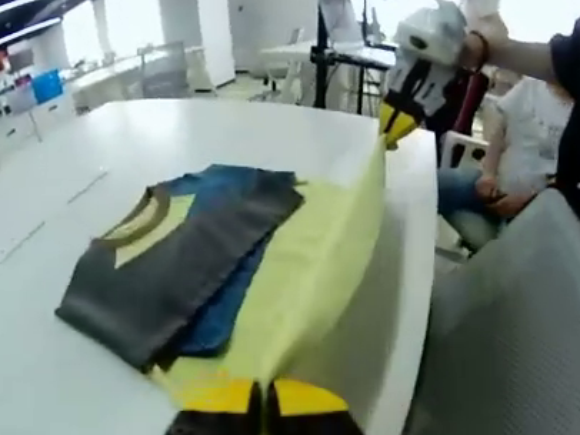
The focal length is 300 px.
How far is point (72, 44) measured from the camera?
14.619 feet

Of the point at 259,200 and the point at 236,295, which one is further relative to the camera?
the point at 259,200

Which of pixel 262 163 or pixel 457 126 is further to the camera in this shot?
pixel 457 126

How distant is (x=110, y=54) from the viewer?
13.167 feet

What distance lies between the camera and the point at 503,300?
0.189 metres

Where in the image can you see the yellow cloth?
(316, 277)

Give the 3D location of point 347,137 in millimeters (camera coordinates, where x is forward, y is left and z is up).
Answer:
(606, -121, 167)

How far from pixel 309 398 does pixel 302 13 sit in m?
5.296

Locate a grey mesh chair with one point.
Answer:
(522, 391)

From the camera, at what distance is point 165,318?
0.250 metres

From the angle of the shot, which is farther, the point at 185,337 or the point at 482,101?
the point at 482,101

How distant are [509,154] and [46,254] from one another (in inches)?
50.56

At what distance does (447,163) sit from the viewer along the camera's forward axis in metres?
1.150

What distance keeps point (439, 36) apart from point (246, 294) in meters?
0.336

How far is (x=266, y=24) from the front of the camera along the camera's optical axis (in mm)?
4387

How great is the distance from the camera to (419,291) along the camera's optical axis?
0.292 m

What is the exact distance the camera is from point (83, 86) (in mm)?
2099

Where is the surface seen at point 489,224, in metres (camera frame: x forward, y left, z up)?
(0.911, -0.718, -0.002)

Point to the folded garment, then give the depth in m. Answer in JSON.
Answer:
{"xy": [180, 263], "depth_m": 0.308}

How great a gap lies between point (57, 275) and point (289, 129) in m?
0.523
